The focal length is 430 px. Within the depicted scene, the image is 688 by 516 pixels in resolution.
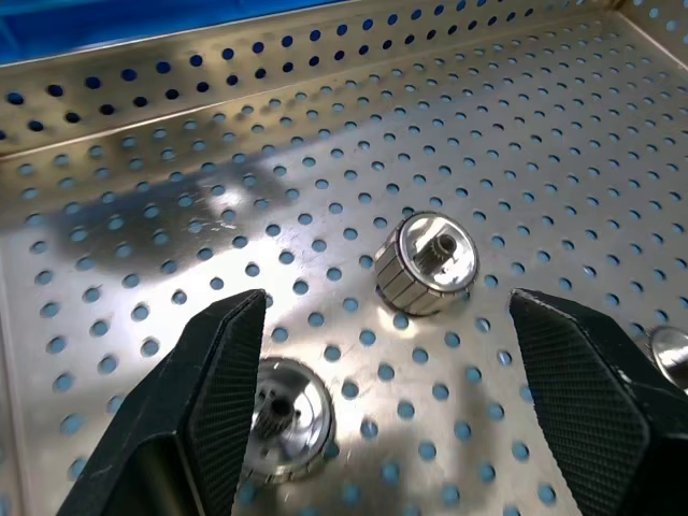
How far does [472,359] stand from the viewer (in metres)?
0.16

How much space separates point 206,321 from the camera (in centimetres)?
8.0

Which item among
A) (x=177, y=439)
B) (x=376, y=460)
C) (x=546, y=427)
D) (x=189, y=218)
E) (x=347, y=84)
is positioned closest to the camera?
(x=177, y=439)

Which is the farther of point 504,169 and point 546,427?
point 504,169

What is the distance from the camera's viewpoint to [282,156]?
0.660ft

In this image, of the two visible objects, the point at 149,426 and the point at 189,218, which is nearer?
the point at 149,426

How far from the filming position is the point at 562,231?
0.641 ft

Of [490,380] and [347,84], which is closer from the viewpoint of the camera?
[490,380]

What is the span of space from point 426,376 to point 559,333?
0.08m

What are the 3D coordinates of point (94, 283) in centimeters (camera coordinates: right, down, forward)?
(-9.3, 0.9, 16.0)

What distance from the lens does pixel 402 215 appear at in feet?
0.63

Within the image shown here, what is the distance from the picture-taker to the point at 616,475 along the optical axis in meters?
0.06

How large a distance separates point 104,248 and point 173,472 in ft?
0.44

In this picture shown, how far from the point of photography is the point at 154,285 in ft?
0.54

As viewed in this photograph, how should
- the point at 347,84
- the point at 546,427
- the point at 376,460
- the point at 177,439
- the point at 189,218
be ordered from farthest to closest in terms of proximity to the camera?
the point at 347,84
the point at 189,218
the point at 376,460
the point at 546,427
the point at 177,439

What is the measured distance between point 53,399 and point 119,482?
0.11 meters

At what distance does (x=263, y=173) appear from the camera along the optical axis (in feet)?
0.64

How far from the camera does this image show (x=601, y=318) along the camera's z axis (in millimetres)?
78

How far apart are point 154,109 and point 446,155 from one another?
14.4 cm

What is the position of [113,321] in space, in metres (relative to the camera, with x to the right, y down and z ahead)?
(-0.082, 0.023, 0.153)

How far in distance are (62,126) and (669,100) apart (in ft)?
1.08

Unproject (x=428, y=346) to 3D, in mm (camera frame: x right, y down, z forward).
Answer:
(34, 34, 163)

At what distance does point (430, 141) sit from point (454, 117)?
2.4 cm
